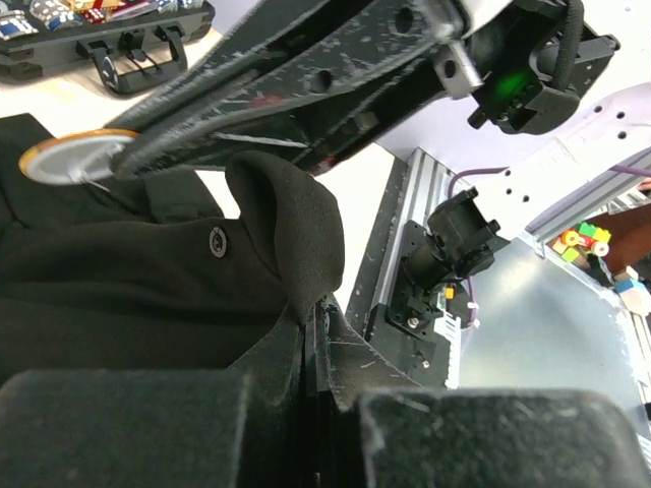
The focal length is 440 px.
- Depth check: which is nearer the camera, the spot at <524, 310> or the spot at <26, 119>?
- It looks like the spot at <26, 119> is nearer.
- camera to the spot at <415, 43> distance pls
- 5.5 in from the camera.
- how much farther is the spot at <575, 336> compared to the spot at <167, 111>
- That's about 23.3 in.
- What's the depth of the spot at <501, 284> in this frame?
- It's 28.4 in away.
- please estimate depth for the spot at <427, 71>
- That's 6.6 in.
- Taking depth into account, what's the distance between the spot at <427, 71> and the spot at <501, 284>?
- About 24.5 in, straight-line.
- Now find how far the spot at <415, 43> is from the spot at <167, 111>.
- Somewhere around 3.4 in.
